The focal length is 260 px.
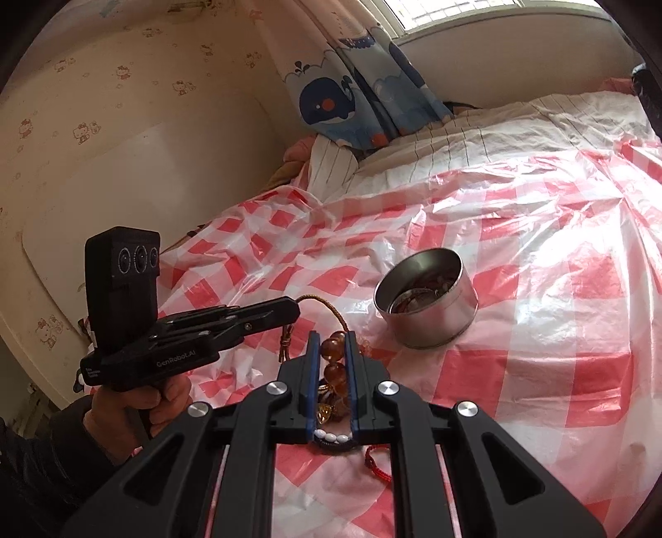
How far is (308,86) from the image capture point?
2.687ft

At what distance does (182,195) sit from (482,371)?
3.597ft

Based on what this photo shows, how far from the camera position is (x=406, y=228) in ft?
1.255

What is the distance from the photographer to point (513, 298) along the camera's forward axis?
0.191 meters

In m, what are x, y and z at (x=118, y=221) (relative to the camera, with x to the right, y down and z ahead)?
(-0.784, -0.208, 0.673)

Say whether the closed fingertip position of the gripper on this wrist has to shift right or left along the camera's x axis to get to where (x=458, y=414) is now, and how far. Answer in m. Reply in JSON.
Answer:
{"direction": "right", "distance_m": 0.036}

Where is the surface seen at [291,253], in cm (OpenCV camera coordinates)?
(-9.9, -6.0, 61.2)

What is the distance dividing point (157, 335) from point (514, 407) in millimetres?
250

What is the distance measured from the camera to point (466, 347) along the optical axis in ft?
0.619

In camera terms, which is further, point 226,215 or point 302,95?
point 302,95

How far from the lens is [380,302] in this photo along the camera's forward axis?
26.4 cm

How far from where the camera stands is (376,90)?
735mm

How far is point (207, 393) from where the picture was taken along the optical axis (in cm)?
29.8

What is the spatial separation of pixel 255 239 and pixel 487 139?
2.182 feet

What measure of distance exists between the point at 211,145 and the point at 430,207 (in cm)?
103.3

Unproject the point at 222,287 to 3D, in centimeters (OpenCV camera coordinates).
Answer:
(-22.9, 1.9, 50.0)

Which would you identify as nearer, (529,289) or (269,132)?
(529,289)

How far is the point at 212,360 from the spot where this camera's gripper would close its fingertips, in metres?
0.074

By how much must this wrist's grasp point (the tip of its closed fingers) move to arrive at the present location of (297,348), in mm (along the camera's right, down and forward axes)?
(-43, 47, 166)

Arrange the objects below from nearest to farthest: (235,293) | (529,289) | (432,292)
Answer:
(529,289) → (432,292) → (235,293)

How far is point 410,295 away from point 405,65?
0.853 meters

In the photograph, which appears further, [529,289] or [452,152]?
[452,152]

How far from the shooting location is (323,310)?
1.027 ft

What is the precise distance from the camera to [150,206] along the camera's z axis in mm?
771

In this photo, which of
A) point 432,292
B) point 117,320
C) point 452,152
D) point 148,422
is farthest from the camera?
point 452,152

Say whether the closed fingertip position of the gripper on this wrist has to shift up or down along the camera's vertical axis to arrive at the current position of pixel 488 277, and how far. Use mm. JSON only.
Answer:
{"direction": "up", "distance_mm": 36}

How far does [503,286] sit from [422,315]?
0.313 feet
